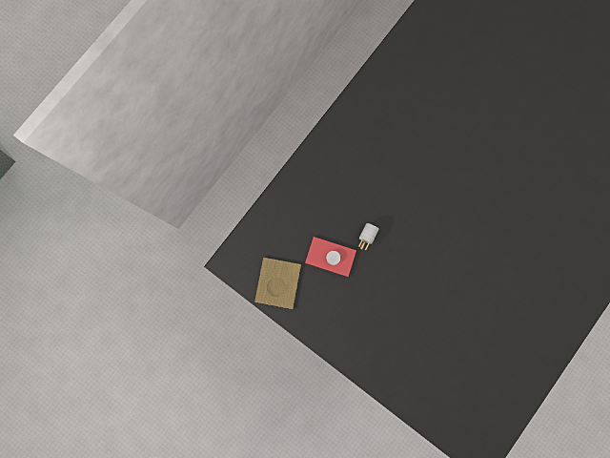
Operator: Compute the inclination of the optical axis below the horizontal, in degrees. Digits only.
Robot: 83
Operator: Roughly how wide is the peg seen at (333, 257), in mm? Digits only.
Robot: 25
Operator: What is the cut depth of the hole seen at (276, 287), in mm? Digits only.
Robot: 6
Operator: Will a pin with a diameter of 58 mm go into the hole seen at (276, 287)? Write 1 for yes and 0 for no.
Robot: 0
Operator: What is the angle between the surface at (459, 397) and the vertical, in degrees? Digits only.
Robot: 90
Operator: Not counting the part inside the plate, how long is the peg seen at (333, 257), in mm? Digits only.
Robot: 10
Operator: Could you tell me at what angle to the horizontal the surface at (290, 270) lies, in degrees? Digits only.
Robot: 0
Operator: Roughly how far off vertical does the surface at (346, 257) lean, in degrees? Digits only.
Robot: 90
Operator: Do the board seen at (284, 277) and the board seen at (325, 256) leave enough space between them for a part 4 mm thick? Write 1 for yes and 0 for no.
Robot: 1
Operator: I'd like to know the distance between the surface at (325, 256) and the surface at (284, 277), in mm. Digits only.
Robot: 82
